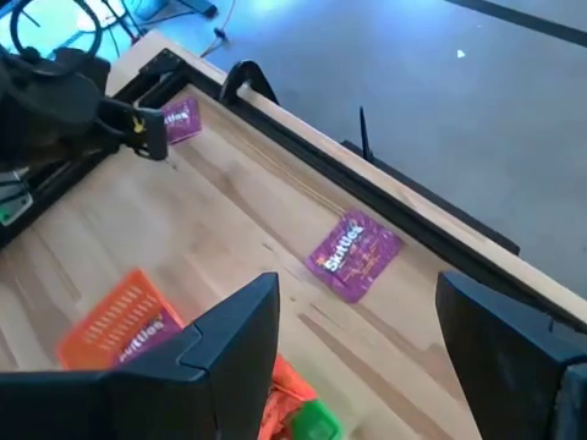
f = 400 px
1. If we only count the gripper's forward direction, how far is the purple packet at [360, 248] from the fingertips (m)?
roughly 0.289 metres
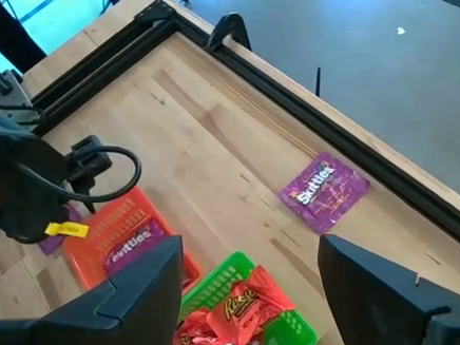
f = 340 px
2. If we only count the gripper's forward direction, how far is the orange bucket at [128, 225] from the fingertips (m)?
roughly 0.303 metres
